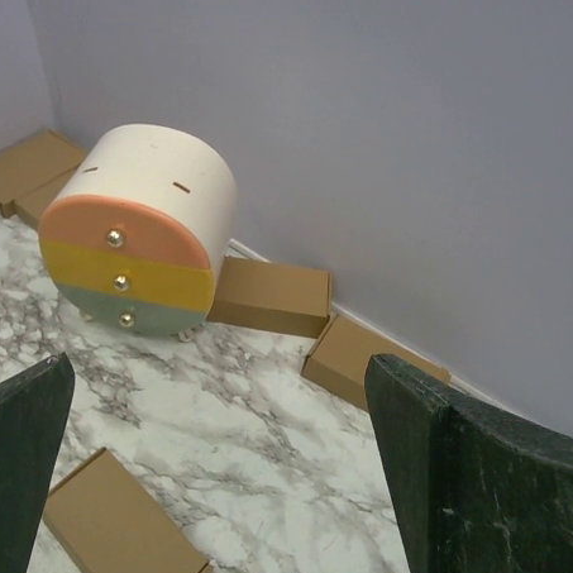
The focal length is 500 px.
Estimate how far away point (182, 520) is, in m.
0.586
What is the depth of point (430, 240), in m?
0.645
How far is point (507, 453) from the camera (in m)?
0.075
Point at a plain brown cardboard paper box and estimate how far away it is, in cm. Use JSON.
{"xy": [273, 297], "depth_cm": 74.7}
